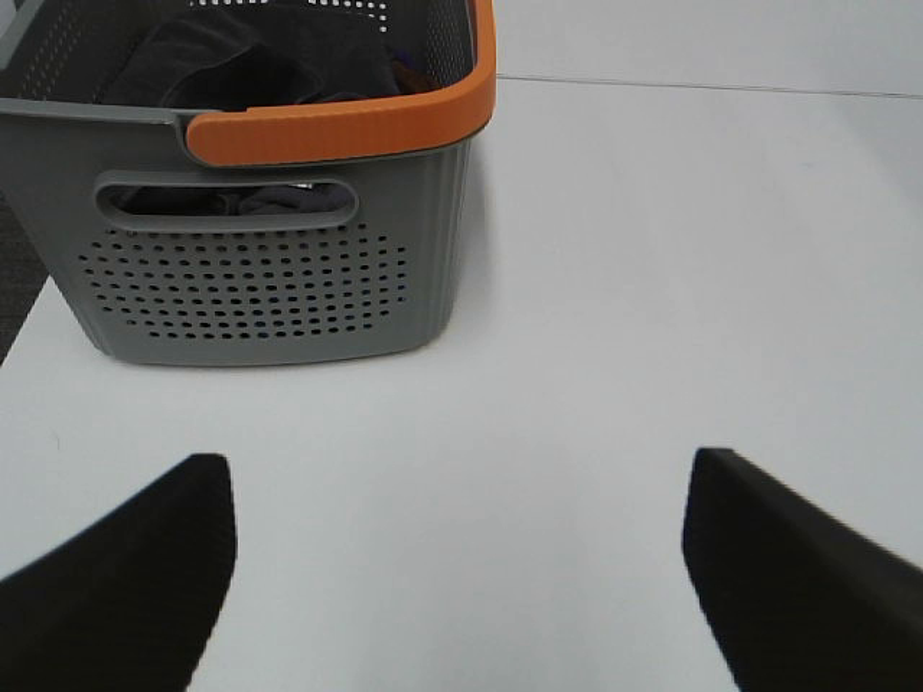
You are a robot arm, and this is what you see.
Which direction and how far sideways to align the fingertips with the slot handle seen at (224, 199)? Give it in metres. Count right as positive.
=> -0.128
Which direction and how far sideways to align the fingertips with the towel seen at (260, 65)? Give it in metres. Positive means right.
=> -0.131
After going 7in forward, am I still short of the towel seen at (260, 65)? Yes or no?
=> yes
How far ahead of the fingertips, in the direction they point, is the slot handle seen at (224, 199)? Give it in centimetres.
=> 30.0
